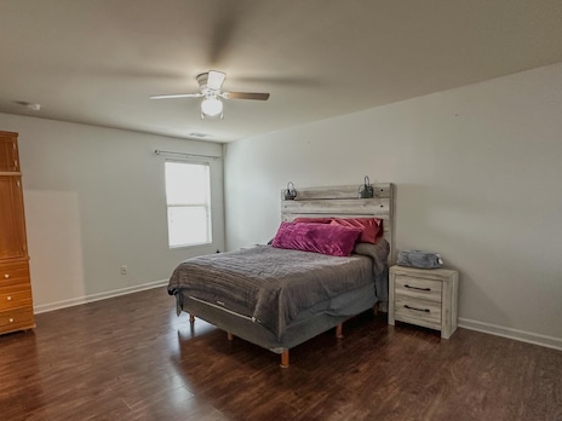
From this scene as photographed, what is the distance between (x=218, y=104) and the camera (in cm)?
268

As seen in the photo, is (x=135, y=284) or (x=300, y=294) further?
(x=135, y=284)

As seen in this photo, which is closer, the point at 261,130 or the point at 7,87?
the point at 7,87

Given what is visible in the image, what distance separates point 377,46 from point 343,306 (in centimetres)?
223

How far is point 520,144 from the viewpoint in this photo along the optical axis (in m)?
3.18

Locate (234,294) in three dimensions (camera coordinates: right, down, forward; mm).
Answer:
(-420, 736, 2673)

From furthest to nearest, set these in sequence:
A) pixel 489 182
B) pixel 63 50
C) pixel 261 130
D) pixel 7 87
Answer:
pixel 261 130 → pixel 489 182 → pixel 7 87 → pixel 63 50

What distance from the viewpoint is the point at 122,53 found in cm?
226

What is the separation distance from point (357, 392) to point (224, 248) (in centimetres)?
416

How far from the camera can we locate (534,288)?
3.11m

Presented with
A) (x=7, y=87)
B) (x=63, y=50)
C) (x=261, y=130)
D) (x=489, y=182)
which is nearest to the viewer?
(x=63, y=50)

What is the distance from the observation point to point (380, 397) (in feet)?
7.21

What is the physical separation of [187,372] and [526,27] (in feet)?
11.2

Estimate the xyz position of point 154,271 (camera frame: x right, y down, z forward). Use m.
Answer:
(-2.10, 1.01, 4.91)

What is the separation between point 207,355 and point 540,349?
2920 millimetres

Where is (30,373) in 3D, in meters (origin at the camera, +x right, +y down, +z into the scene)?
(-2.04, 1.33, 2.26)

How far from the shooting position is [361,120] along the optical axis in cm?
420

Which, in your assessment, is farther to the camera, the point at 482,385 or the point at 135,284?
the point at 135,284

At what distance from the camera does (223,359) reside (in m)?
2.63

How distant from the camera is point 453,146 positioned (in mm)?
3528

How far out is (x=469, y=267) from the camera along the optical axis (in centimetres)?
344

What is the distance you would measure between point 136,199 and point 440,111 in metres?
4.13

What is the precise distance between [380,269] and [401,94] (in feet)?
6.23
